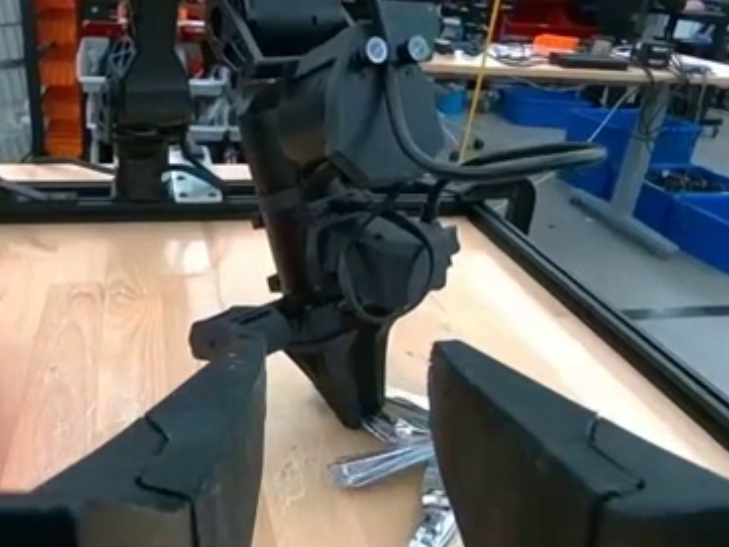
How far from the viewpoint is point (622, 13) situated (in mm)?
3057

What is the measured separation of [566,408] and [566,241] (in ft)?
9.596

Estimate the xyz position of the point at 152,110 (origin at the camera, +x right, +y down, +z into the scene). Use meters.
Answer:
(-0.200, -0.154, 0.593)

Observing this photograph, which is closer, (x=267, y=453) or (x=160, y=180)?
(x=267, y=453)

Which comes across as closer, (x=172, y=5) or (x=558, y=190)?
(x=172, y=5)

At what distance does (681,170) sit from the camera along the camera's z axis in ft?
10.791

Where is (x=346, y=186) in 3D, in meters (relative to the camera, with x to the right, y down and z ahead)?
(-0.010, -0.043, 0.328)

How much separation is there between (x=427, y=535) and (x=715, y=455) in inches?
8.36

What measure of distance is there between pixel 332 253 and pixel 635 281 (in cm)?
249.5

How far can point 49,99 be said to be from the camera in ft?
8.170

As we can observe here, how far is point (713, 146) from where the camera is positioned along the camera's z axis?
459.4 cm

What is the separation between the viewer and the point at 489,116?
3857mm

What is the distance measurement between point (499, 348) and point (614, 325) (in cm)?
9.9

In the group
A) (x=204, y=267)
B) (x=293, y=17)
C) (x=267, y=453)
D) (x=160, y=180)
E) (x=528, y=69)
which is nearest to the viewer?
(x=293, y=17)

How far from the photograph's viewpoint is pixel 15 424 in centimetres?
37.4

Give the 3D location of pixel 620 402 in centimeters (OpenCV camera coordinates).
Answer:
(17.6, 9.0, 48.7)

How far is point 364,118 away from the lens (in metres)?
0.306

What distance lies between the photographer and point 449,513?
0.366 metres

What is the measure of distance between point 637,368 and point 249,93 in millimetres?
363

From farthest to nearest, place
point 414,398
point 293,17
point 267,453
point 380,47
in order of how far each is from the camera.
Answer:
point 414,398, point 267,453, point 293,17, point 380,47

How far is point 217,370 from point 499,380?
3.8 centimetres

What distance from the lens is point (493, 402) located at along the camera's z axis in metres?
0.083

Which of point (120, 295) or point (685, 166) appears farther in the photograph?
point (685, 166)
